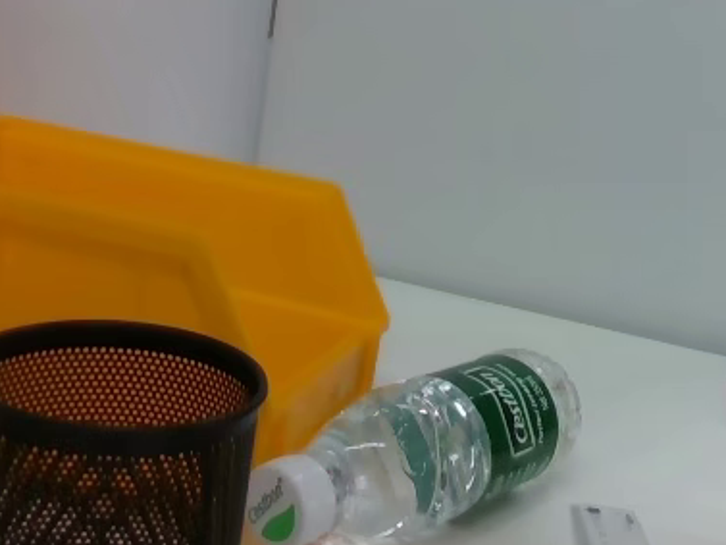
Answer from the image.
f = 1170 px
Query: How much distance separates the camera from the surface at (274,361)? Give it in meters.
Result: 0.555 meters.
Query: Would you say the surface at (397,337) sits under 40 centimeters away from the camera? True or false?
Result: false
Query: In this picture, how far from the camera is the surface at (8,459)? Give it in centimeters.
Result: 29.5 centimeters from the camera.
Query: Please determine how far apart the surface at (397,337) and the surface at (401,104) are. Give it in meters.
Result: Roughly 0.197 meters.
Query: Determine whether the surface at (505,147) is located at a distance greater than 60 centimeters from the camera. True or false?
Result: true
